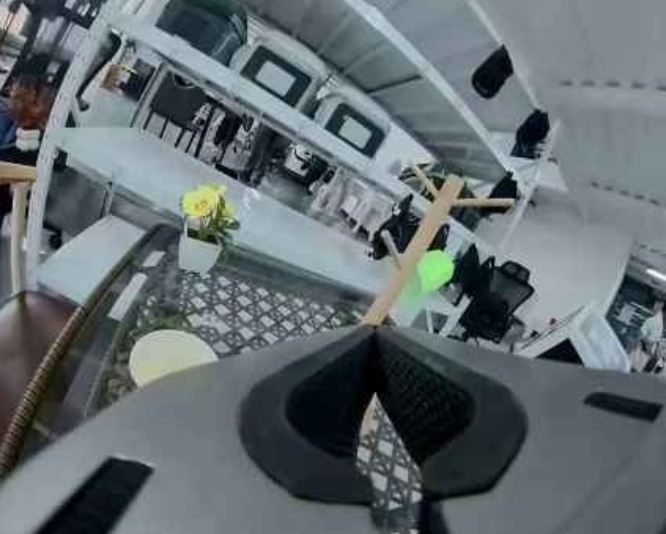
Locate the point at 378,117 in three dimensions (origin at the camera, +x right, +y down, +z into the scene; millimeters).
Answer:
(166, -573, 781)

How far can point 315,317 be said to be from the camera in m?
0.531

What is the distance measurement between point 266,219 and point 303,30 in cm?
88.6

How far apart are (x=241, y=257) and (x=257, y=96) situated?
0.427m

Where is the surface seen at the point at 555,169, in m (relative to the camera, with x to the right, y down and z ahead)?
(3.582, -1.414, 2.610)

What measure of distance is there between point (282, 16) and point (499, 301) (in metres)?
2.735

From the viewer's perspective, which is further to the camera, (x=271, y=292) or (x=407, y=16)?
(x=407, y=16)

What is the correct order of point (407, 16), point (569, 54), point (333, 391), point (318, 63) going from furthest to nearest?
1. point (569, 54)
2. point (407, 16)
3. point (318, 63)
4. point (333, 391)

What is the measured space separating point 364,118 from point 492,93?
573 mm

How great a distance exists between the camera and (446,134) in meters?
1.037

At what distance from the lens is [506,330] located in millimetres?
1877

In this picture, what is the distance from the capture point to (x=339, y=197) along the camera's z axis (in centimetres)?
430.7

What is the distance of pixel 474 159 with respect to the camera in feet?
3.660

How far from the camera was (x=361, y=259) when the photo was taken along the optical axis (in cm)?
119.9

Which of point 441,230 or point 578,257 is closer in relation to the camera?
point 441,230

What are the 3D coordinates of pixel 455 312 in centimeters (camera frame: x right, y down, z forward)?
(72.7, 30.2, 133.8)

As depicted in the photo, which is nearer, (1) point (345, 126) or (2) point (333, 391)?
(2) point (333, 391)

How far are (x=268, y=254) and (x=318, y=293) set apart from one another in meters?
0.263

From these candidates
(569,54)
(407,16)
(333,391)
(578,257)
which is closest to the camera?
(333,391)

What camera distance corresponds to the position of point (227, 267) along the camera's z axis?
51.2 centimetres

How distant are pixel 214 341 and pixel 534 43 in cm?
277.7

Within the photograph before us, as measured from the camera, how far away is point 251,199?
3.421ft

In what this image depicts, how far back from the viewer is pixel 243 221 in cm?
78.2
